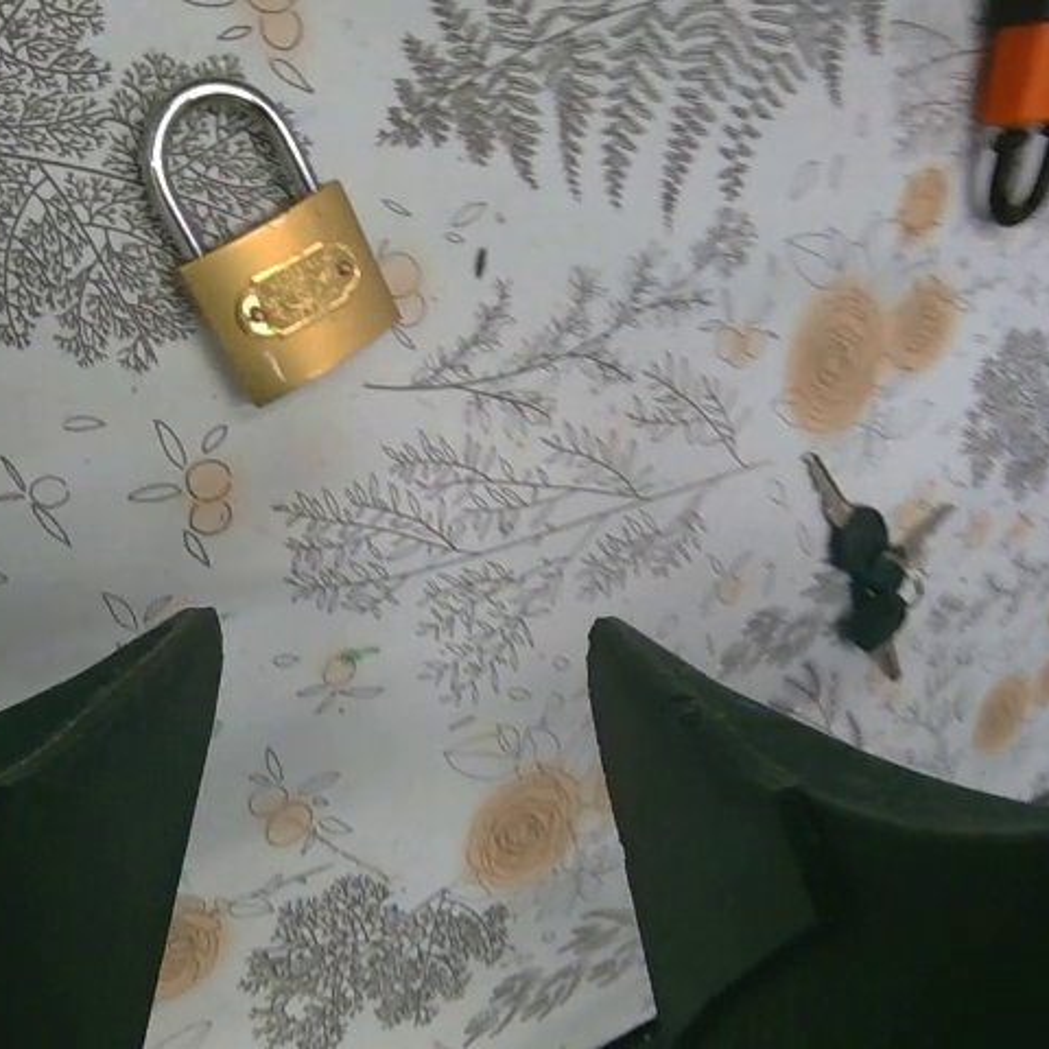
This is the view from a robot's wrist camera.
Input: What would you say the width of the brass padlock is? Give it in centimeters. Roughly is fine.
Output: 4 centimetres
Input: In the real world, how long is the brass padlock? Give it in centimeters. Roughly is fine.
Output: 6 centimetres
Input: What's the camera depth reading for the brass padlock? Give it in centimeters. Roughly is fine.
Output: 17 centimetres
